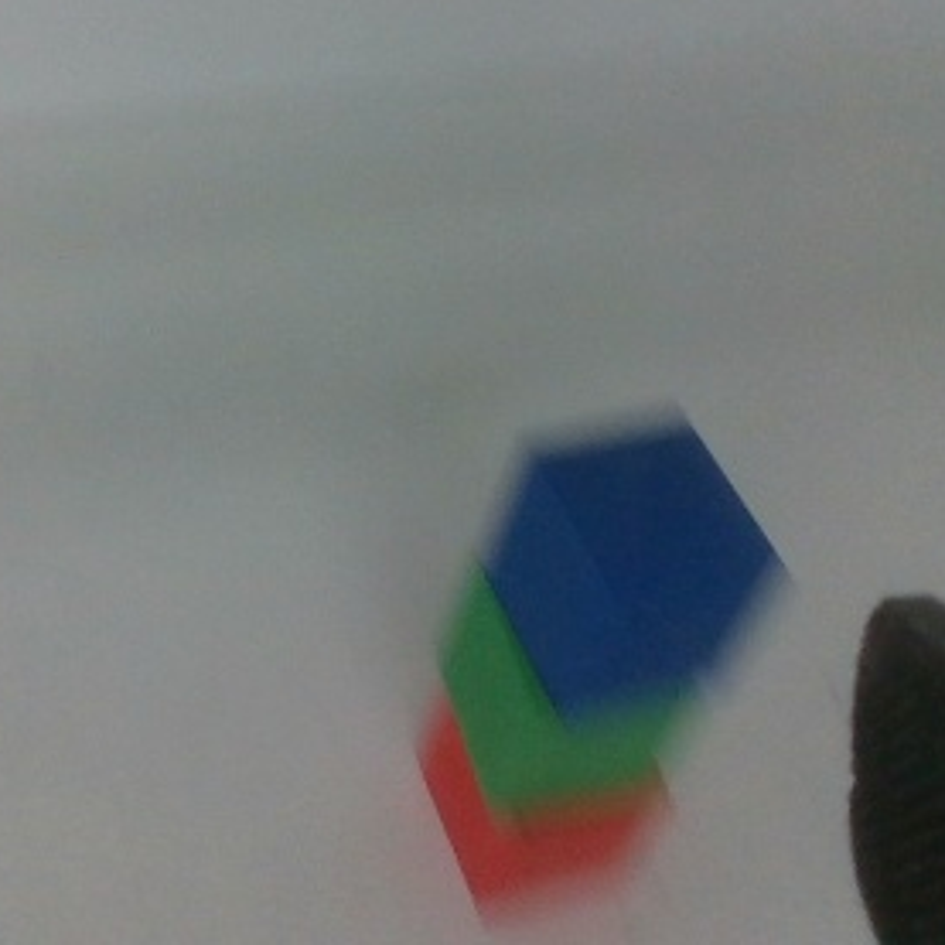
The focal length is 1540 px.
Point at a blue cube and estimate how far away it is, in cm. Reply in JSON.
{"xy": [629, 568], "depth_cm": 37.6}
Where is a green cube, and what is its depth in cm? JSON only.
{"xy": [554, 762], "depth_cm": 41.0}
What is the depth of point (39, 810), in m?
0.457
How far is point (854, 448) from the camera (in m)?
0.612
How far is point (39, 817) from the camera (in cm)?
45.6
